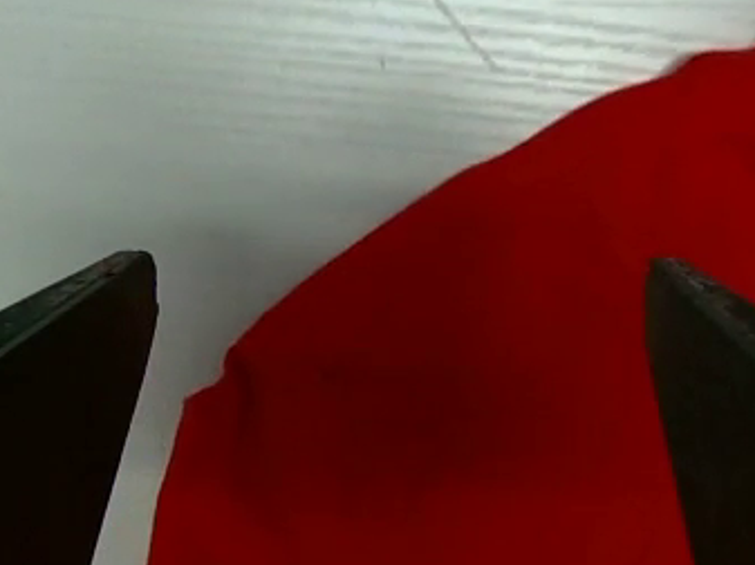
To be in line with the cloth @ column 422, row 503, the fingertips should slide 4 millimeters to the right.
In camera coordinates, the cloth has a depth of 246 millimeters.
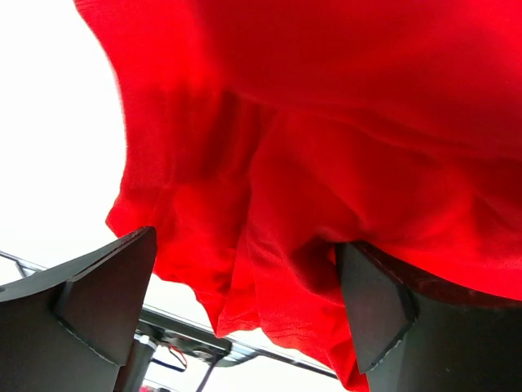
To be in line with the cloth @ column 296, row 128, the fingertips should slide 19 millimeters to the right.
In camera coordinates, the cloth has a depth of 108 millimeters.
